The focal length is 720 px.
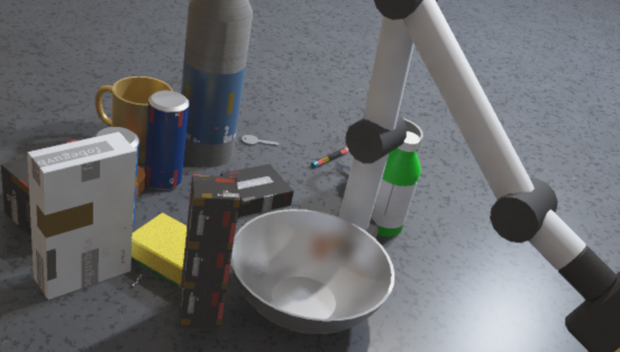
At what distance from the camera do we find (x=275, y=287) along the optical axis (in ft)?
2.891

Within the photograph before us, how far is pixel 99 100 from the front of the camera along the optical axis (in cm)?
106.9

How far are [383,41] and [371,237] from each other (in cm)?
24.2

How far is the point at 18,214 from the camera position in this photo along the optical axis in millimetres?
884

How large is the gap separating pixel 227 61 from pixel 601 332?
1.879 feet

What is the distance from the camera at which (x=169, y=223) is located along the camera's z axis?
0.898 metres

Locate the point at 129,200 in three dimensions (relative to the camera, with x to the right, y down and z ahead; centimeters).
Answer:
(-20.2, 2.8, 80.1)

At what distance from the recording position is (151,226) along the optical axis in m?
0.886

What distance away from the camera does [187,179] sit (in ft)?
3.417

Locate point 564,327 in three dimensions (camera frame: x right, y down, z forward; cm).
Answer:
(32.3, 19.3, 92.2)

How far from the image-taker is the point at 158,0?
1.575 meters

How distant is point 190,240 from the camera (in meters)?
0.733

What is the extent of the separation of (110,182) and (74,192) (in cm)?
4.1

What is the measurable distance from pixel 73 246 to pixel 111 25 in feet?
2.488

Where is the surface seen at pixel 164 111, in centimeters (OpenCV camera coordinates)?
(-19.0, -8.3, 93.5)

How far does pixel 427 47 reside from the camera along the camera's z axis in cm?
78.0
